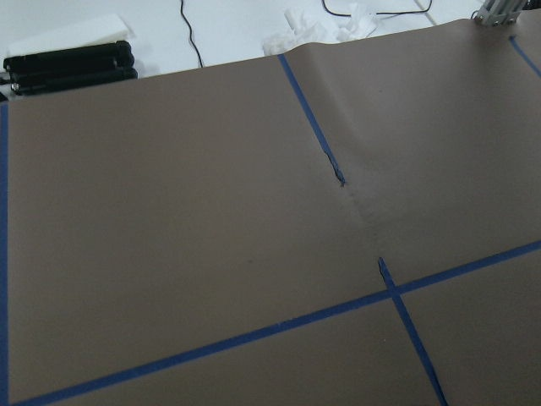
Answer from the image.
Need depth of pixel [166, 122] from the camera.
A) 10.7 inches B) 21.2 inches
B)
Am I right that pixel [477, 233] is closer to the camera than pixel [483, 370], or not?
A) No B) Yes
A)
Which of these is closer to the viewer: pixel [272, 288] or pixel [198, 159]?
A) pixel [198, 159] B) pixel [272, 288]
B)
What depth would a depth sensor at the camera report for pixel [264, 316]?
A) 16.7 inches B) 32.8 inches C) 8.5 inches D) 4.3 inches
A)
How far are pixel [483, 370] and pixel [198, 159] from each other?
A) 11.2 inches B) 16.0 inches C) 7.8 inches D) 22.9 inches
B)
